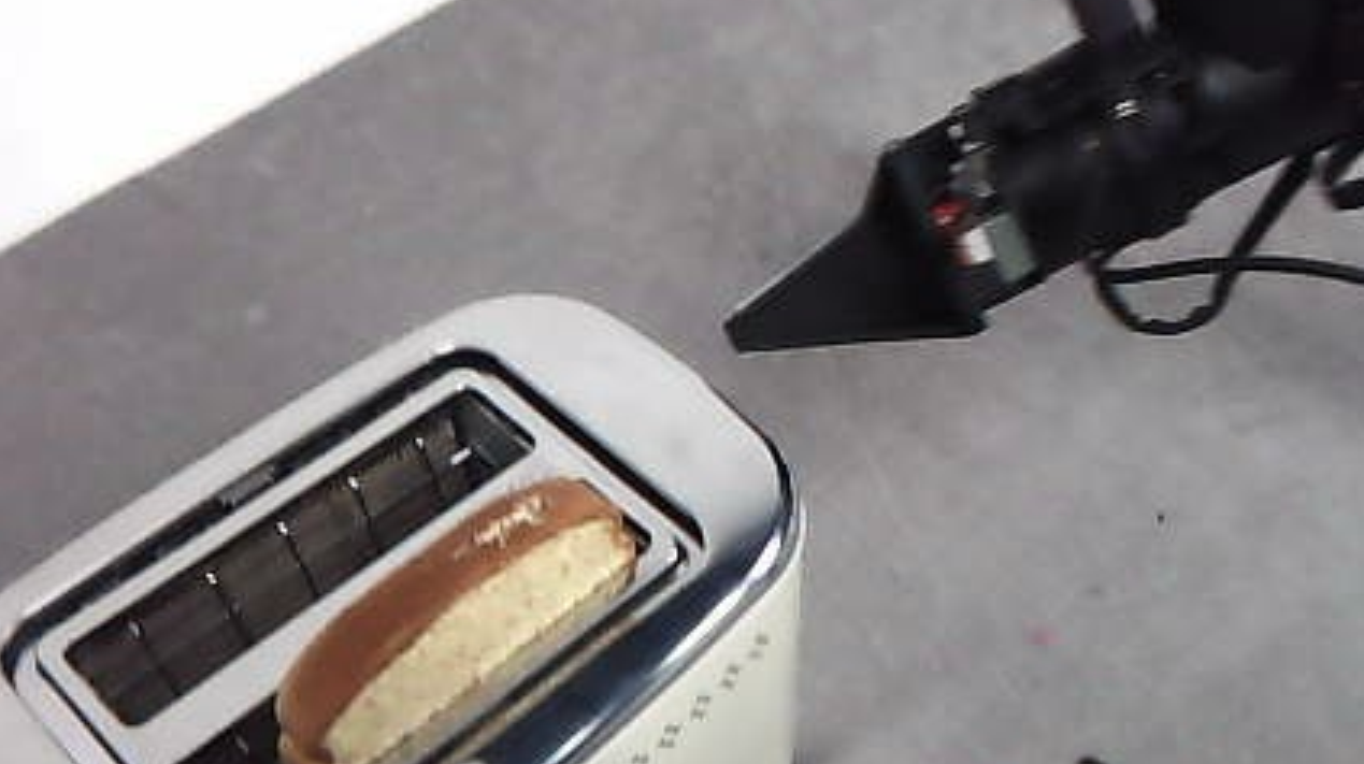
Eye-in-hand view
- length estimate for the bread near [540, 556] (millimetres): 104
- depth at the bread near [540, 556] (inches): 14.8
